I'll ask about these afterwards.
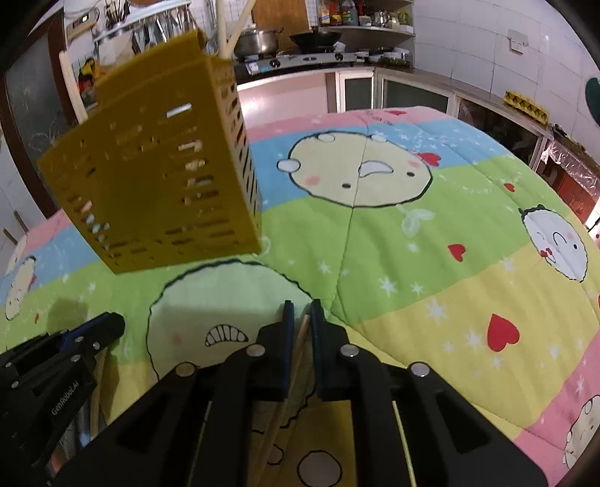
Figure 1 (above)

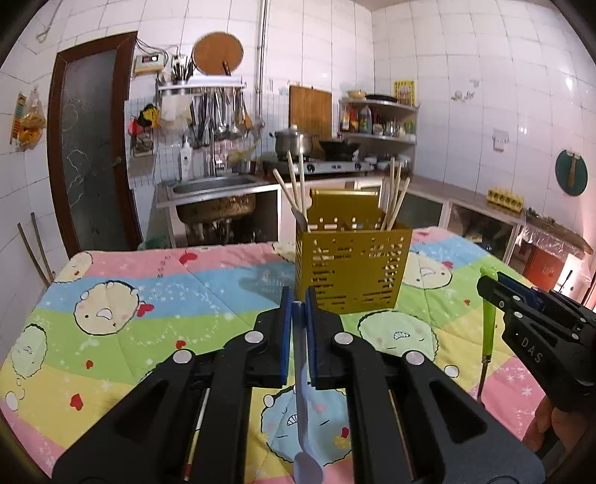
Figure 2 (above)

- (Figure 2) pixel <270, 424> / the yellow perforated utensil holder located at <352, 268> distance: 21.1 centimeters
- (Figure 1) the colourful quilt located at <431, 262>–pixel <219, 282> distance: 14.0 centimeters
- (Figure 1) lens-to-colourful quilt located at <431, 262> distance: 13.3 centimeters
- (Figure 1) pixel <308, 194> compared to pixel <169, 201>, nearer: pixel <169, 201>
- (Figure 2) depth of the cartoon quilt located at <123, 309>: 27.7 centimeters
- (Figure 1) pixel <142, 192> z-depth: 11.5 centimeters
